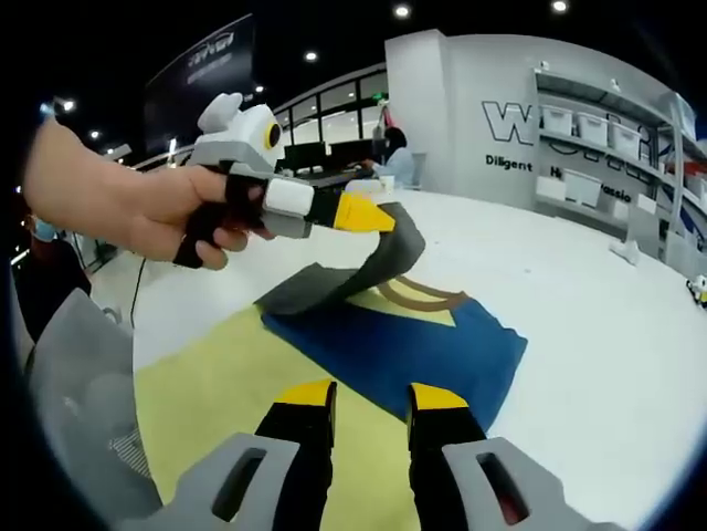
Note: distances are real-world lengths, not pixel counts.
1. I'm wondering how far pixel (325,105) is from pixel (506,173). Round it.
about 3.55 metres
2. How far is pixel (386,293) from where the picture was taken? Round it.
about 0.34 metres
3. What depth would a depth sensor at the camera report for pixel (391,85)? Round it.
about 2.09 metres
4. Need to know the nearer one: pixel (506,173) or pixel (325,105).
pixel (506,173)
